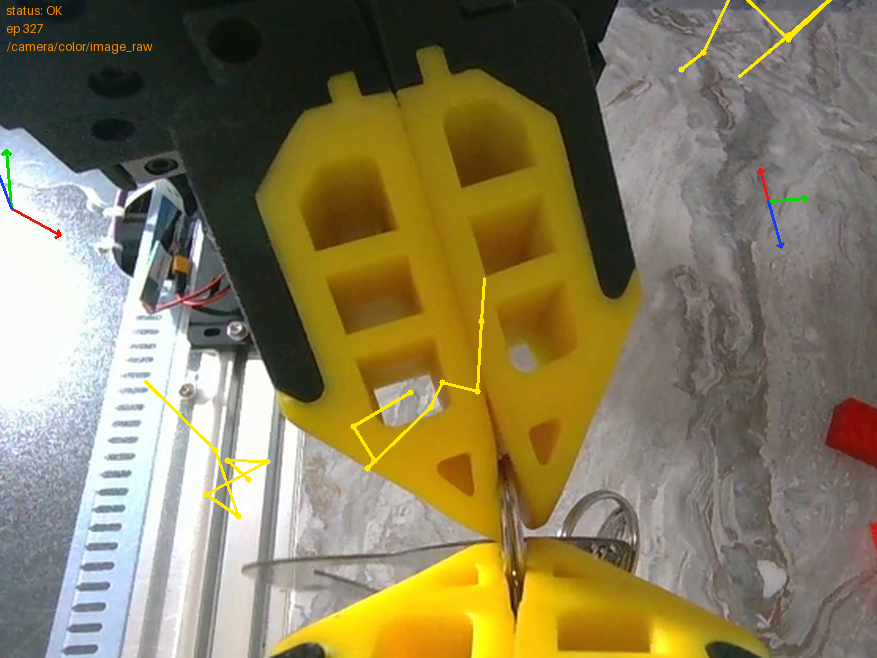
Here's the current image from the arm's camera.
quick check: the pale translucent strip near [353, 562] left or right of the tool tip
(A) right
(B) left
(B) left
